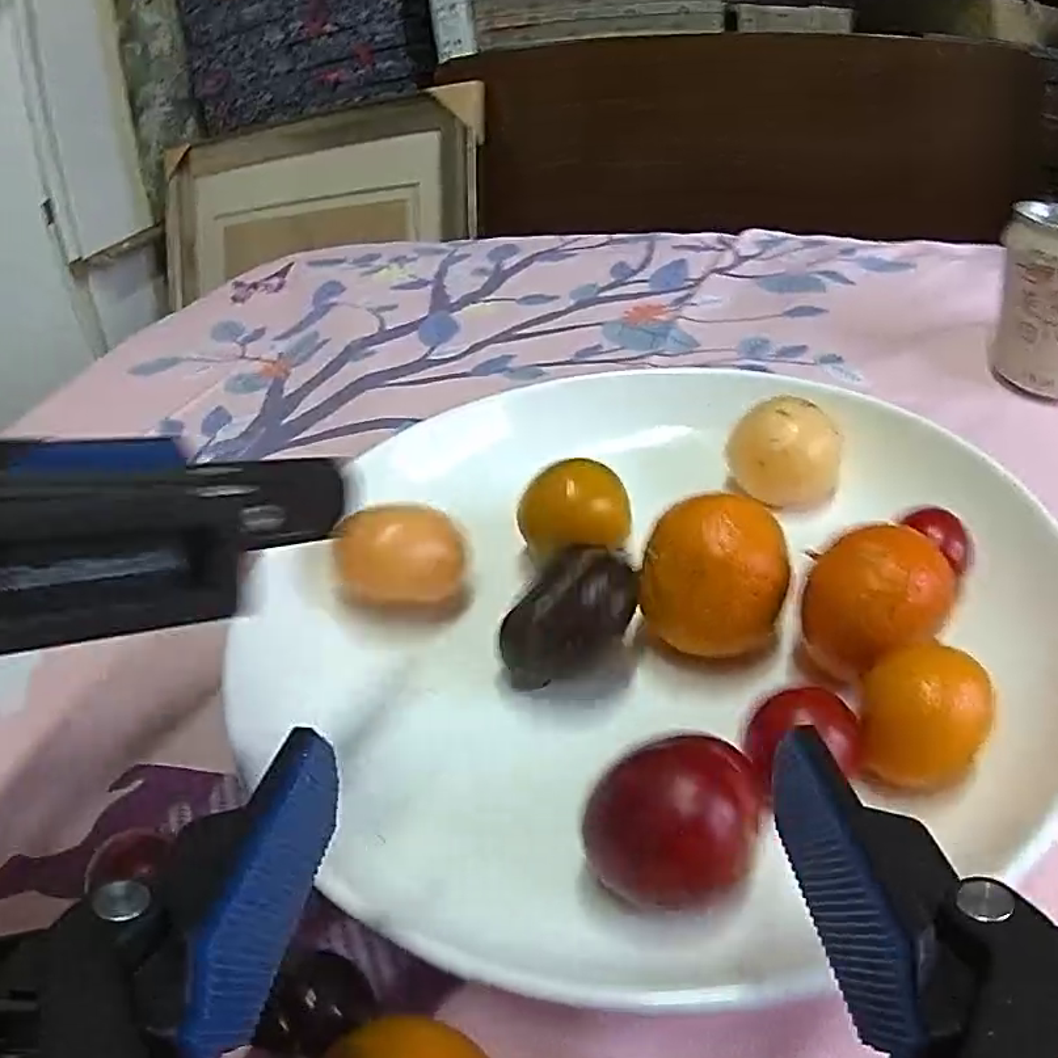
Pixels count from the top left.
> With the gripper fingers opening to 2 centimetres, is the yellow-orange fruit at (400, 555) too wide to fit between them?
yes
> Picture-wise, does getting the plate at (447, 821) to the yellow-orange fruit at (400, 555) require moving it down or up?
up
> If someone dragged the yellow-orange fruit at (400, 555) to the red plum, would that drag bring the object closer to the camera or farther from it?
closer
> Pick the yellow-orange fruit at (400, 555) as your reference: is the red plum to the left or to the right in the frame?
right
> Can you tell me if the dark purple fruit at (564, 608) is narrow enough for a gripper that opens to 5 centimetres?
yes
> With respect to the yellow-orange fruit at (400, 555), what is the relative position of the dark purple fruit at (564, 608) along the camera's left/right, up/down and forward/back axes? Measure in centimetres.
right: 5.0, down: 1.4, back: 2.4
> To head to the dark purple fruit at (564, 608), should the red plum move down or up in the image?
up
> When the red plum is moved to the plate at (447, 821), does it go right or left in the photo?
left
